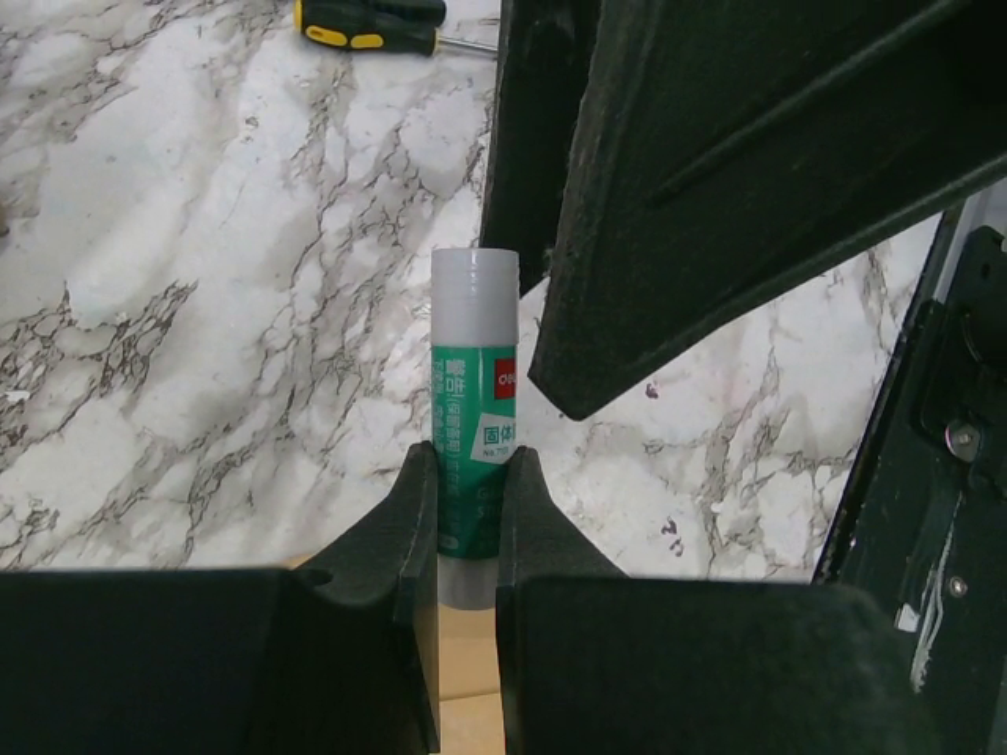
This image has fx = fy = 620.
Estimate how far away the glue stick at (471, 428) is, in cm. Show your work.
Real span ≈ 1.8 cm
Opposite edges: (434, 428), (515, 430)
Apparent span = √((515 - 434)² + (430 - 428)²) = 81 px
Distance = focal length · real span / apparent span = 620 · 1.8 / 81 = 13.8 cm
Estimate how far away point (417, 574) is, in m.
0.076
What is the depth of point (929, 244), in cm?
47.2
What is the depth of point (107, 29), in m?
0.340
